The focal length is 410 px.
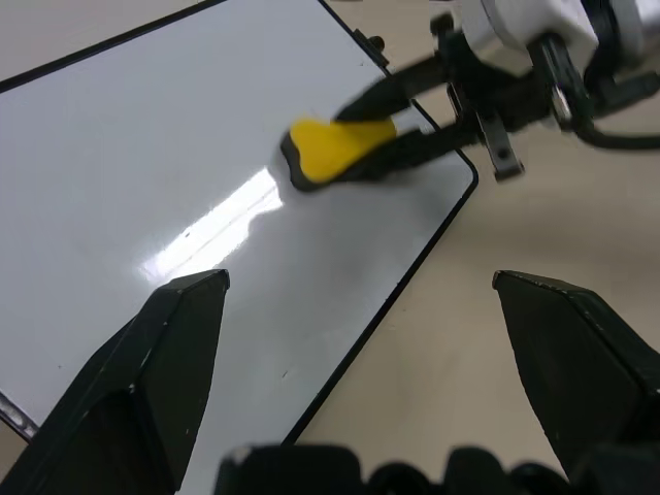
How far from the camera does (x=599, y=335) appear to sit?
0.067 metres

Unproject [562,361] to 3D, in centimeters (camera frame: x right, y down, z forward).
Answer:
(4.3, 2.1, 7.4)

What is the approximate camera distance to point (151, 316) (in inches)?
2.77

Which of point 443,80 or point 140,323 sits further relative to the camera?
point 443,80

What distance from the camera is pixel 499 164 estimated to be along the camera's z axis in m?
0.208

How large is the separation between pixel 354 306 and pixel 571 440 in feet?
0.529

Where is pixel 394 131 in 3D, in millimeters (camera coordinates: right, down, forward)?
(38, -70, 241)

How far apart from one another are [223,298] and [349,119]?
0.158m

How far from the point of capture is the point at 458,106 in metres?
0.221

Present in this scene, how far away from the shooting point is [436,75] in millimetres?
214

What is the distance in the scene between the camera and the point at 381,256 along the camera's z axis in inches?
9.75

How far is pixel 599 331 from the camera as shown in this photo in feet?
0.222

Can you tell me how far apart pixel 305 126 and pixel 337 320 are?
4.22 inches

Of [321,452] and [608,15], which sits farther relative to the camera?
[608,15]

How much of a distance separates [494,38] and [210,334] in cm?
15.4

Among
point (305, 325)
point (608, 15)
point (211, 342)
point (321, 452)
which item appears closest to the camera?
point (321, 452)

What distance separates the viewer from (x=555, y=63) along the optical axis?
0.506 feet

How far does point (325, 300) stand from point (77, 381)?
0.166 meters

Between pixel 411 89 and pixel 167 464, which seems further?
pixel 411 89

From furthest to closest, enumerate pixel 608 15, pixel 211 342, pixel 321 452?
pixel 608 15 → pixel 211 342 → pixel 321 452

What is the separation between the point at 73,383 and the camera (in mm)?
60

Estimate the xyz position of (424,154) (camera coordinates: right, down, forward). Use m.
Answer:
(0.053, -0.053, 0.230)

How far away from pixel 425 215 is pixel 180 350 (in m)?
0.227
